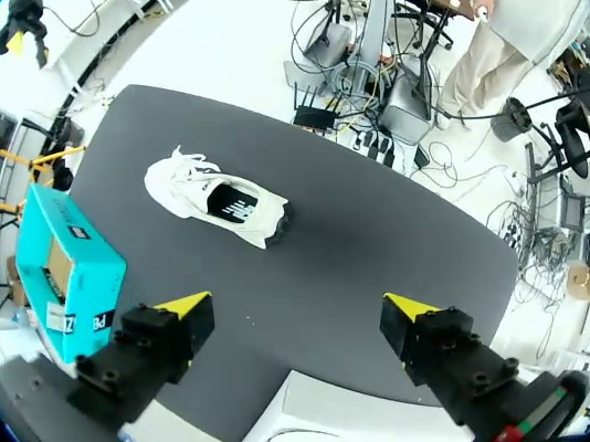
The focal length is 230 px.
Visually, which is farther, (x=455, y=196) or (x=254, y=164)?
(x=455, y=196)

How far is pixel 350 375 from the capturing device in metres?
0.350

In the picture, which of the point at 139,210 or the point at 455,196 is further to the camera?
the point at 455,196

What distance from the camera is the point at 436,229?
1.239 feet

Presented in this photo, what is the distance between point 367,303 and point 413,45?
1899 millimetres

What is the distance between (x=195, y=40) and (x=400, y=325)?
2.309 m

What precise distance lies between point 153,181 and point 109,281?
24.0 centimetres

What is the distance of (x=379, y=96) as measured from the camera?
995 mm

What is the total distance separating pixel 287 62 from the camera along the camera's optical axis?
931 mm

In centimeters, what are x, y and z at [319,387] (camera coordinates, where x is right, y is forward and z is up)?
(4.2, 32.3, -28.5)

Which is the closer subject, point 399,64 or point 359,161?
point 359,161

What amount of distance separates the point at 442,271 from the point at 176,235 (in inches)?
20.12

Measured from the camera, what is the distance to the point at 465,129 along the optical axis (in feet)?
3.822

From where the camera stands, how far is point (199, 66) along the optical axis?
4.521 ft

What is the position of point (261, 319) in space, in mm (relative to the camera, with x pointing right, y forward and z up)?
(-58, 377, -172)

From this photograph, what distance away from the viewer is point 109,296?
14.68 inches

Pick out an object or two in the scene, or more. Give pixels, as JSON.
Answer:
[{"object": "white shoe", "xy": [217, 200]}]

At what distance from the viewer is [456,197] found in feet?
3.668
